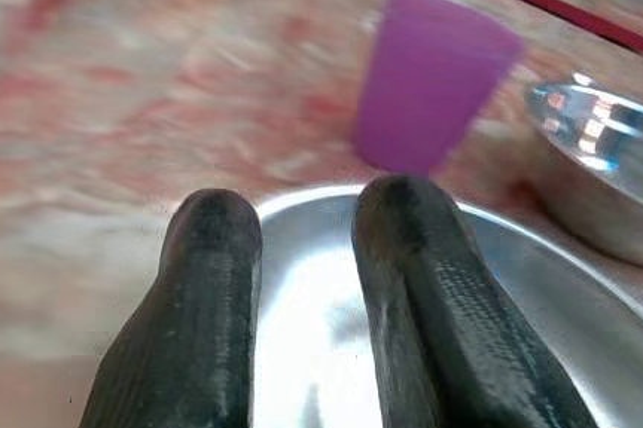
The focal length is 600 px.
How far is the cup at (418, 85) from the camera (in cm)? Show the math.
Physical span ≈ 5.6 cm
Edges: (370, 69), (481, 106)
Span in pixels = √((481 − 370)² + (106 − 69)²) = 117 px
Depth = focal length × physical span / span in pixels = 600 × 5.6 / 117 = 28.7 cm
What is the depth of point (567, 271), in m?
0.229
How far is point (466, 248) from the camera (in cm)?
7.7
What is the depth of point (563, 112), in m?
0.348
